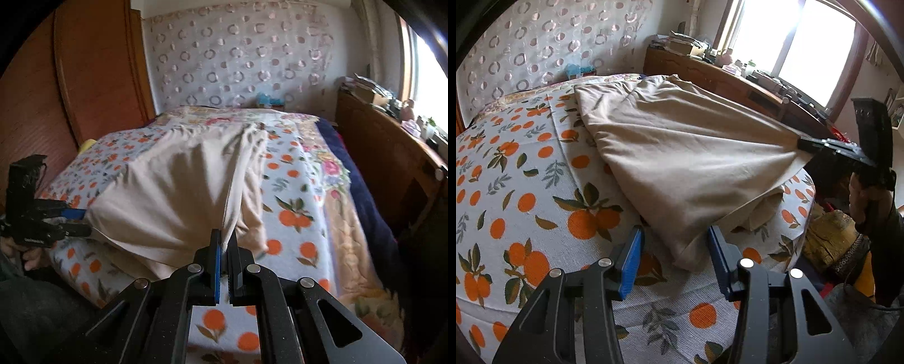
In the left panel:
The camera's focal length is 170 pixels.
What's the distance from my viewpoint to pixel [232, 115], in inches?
49.0 inches

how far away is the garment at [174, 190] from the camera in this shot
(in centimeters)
22.1 centimeters

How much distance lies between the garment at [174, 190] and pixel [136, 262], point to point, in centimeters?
10.4 centimeters

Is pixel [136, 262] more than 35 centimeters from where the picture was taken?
No

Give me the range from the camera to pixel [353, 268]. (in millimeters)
374 millimeters

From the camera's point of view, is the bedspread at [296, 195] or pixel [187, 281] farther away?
The bedspread at [296, 195]

